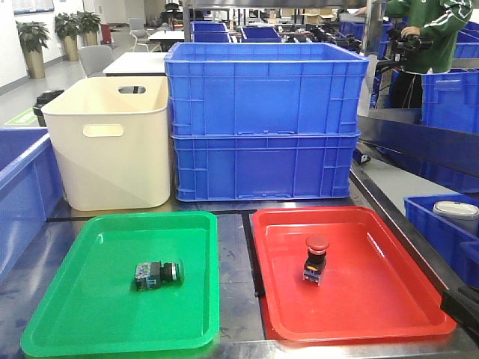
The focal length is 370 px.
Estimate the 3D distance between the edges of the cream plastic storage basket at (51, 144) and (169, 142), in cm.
24.1
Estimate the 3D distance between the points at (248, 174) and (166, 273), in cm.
32.6
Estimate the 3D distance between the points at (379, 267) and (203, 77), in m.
0.496
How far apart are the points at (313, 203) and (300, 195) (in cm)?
3.7
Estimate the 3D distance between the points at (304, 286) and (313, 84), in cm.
41.1
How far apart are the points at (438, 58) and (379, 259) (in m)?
2.473
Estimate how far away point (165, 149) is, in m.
0.794
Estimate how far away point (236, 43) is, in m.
1.018
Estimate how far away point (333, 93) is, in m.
0.779
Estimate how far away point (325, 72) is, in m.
0.762
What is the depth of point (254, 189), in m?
0.864
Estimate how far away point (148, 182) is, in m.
0.802
